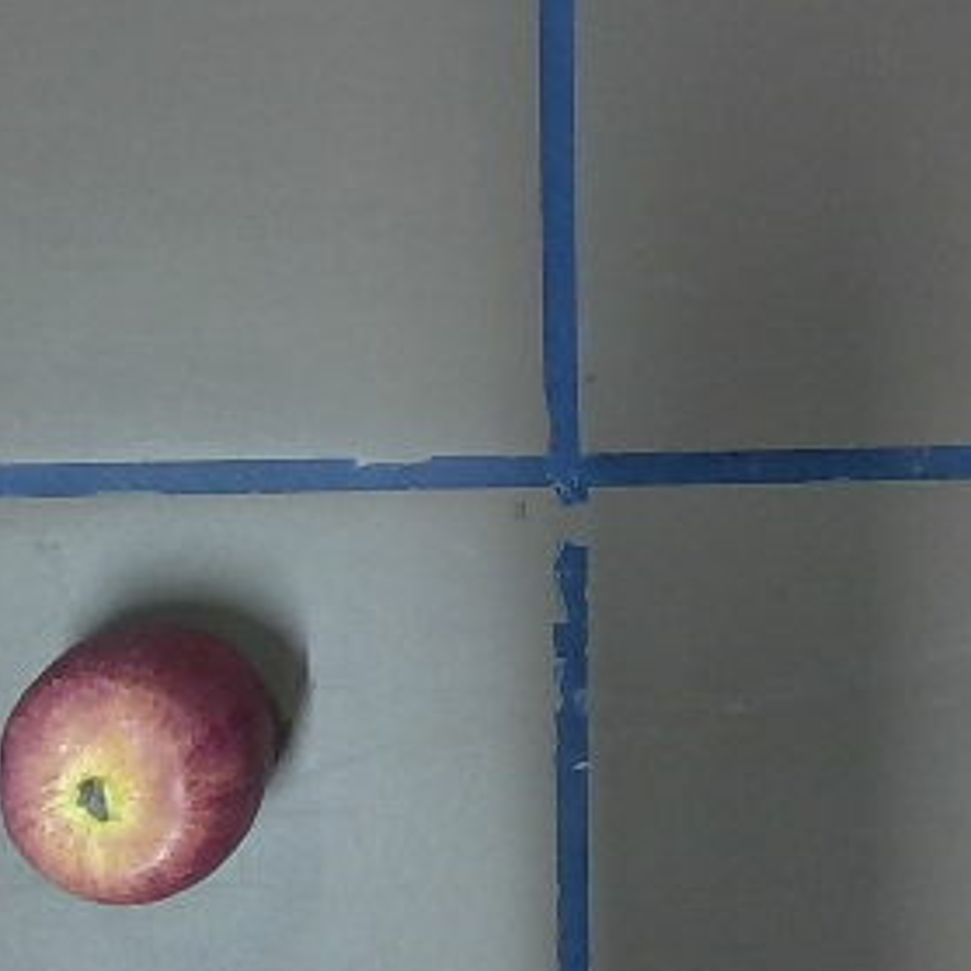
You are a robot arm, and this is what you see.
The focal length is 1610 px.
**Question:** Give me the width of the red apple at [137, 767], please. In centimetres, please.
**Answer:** 8.1

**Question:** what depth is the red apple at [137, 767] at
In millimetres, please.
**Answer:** 433

